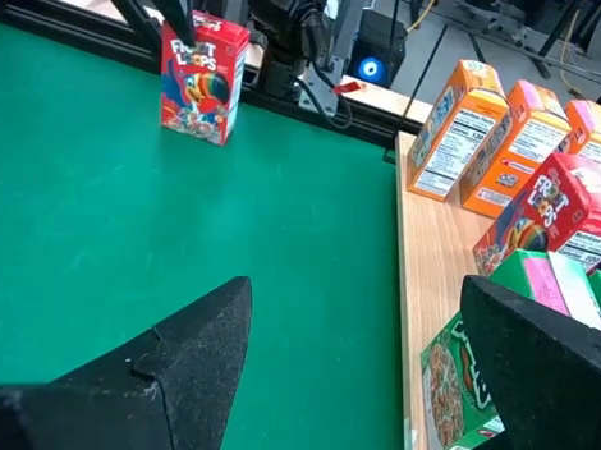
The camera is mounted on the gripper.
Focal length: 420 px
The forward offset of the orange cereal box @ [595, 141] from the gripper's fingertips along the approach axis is 27.9 cm.
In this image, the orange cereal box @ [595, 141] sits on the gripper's right.
